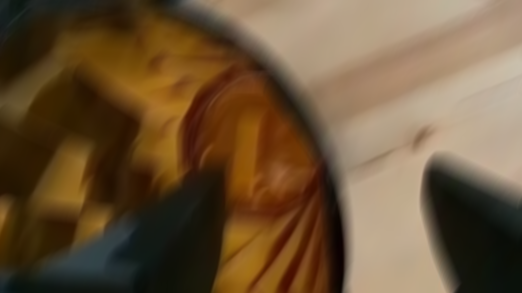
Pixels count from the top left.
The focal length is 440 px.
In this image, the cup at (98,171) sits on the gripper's left.
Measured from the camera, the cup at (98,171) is 7.6 in away.
